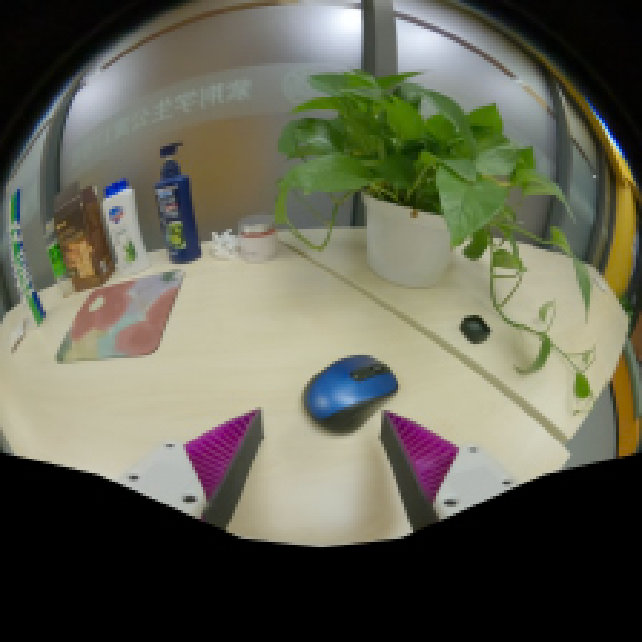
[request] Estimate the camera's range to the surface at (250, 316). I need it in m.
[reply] 0.320 metres
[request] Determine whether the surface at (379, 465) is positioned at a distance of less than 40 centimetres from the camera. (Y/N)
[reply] Y
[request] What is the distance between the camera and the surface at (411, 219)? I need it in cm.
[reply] 29.1 centimetres
